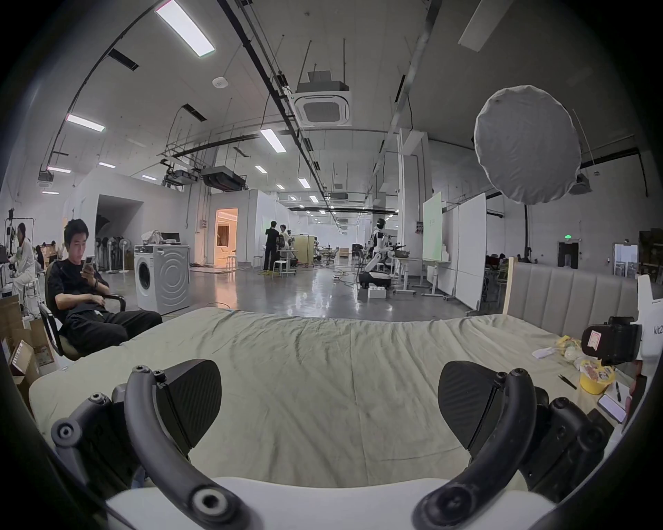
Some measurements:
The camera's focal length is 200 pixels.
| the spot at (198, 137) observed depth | 5.0 metres |
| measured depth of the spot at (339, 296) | 3.7 metres |
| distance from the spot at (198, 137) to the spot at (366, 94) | 5.8 metres |
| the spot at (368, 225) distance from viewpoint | 7.6 metres |
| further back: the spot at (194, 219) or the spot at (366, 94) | The spot at (194, 219) |
